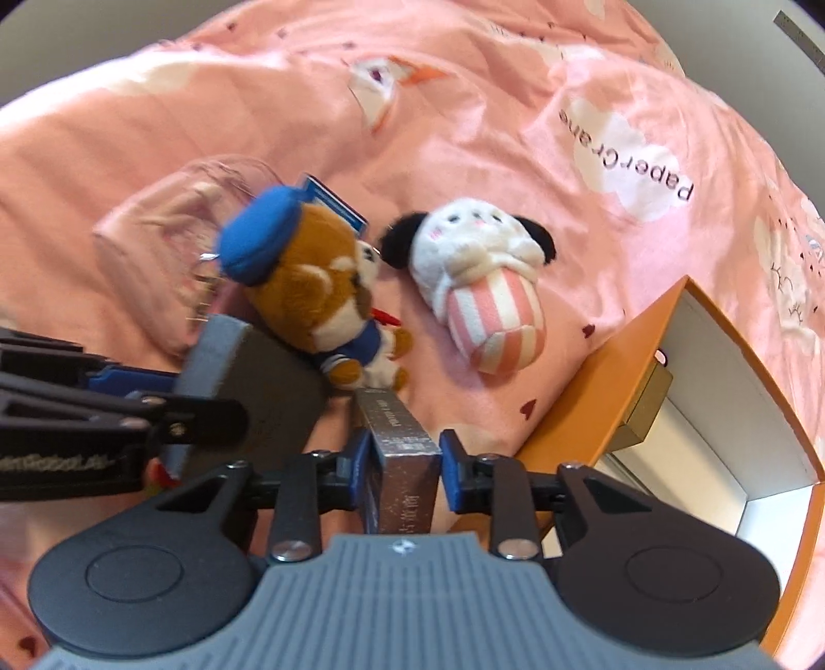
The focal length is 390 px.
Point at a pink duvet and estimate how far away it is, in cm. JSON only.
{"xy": [560, 112], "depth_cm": 33.6}
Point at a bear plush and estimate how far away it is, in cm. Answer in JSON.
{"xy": [308, 275], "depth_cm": 15.0}
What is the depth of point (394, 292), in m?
0.255
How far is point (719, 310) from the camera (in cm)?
17.3
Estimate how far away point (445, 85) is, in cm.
30.6
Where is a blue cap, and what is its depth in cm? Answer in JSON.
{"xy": [253, 240], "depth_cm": 14.2}
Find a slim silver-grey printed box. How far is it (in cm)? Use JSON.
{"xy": [405, 462], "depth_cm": 11.9}
